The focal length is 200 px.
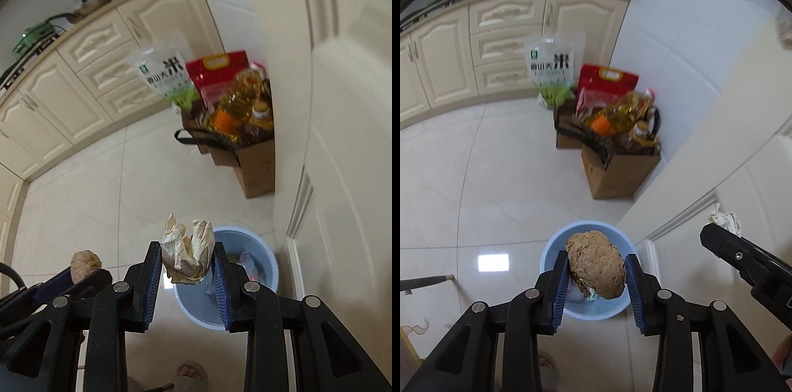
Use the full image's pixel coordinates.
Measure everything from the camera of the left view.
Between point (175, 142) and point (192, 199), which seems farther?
point (175, 142)

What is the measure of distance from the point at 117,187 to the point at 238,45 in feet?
3.07

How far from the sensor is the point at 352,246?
0.431ft

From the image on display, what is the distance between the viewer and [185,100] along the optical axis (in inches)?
41.73

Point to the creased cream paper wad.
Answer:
(188, 249)

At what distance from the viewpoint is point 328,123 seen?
5.14 inches

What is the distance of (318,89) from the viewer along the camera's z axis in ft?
0.41

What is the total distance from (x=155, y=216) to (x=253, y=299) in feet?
2.81

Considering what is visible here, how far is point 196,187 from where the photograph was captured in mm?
910

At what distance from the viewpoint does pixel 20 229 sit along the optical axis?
1298 millimetres

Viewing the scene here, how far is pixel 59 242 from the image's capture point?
1.04 metres

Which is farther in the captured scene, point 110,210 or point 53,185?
point 53,185

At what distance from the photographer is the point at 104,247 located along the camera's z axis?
91.4 cm

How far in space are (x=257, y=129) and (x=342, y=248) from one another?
0.47 metres

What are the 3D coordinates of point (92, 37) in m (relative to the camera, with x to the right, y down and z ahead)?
(-0.529, -0.843, 0.730)

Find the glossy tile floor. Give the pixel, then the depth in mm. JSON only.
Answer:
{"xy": [107, 196], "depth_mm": 1075}

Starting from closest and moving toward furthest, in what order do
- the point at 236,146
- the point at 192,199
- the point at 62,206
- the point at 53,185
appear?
1. the point at 236,146
2. the point at 192,199
3. the point at 62,206
4. the point at 53,185

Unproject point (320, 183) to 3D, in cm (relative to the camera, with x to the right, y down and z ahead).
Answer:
(12.7, -1.3, 18.1)

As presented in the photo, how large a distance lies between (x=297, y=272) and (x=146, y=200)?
0.75 meters
